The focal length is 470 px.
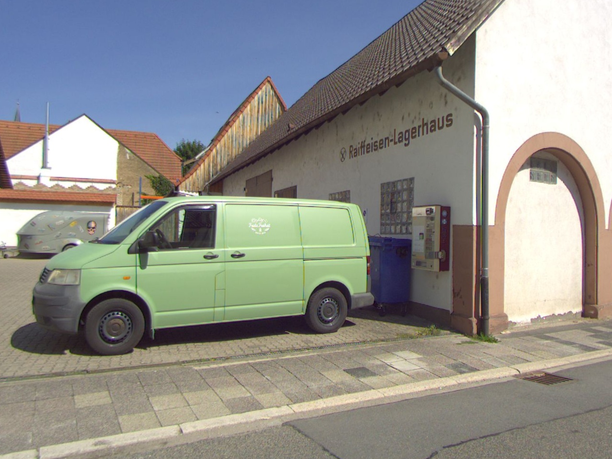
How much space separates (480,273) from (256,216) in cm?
347

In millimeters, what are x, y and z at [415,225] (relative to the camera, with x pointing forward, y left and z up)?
(7887, -1835, 66)

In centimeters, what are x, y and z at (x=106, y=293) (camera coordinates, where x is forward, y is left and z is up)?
(585, 248, -76)

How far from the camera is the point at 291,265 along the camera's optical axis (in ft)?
22.0

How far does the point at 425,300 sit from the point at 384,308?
2.66 ft

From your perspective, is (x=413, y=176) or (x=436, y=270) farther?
(x=413, y=176)

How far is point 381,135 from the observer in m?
9.63

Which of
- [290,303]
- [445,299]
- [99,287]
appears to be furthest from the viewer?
[445,299]

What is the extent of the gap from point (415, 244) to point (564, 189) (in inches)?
131

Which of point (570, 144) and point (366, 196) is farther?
point (366, 196)

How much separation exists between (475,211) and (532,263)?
6.72 ft

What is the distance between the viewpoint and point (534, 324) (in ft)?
26.3

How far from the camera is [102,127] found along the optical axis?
36918mm

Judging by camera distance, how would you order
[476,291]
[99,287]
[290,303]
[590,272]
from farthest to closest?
[590,272] → [476,291] → [290,303] → [99,287]

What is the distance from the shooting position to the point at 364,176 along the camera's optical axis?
10287 mm

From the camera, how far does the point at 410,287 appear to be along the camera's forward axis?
338 inches

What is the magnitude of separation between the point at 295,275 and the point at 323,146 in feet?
20.7

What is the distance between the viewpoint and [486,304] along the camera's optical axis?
7383 mm

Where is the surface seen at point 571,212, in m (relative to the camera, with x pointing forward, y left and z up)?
(9.02, -5.07, 0.30)

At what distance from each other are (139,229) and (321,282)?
9.12 feet

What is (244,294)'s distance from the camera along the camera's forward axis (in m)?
6.34

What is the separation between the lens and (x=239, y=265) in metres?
6.29
